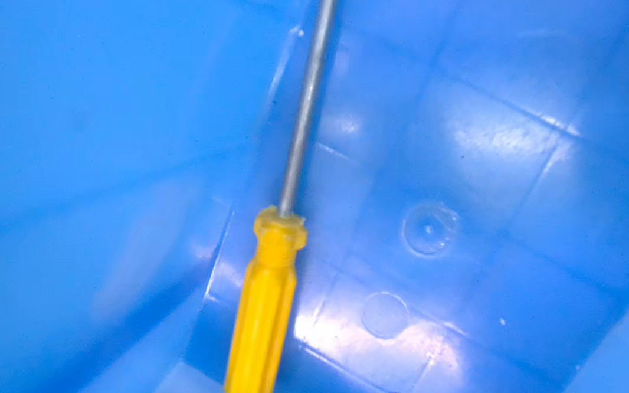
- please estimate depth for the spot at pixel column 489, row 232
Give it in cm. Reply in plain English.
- Along the camera's viewing axis, the spot at pixel column 489, row 232 is 12.6 cm out.
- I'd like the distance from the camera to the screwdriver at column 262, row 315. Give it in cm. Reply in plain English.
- Measured from the camera, the screwdriver at column 262, row 315 is 13.2 cm away.
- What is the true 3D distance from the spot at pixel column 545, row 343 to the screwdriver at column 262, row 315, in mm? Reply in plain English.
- distance from the spot at pixel column 545, row 343 to the screwdriver at column 262, row 315 is roughly 94 mm
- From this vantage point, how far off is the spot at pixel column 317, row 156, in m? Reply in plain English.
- The range from the camera to the spot at pixel column 317, row 156 is 0.132 m.
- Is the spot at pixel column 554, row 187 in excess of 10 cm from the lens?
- Yes
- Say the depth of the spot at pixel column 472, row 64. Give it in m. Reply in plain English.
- The z-distance from the camera to the spot at pixel column 472, row 64 is 0.115 m.
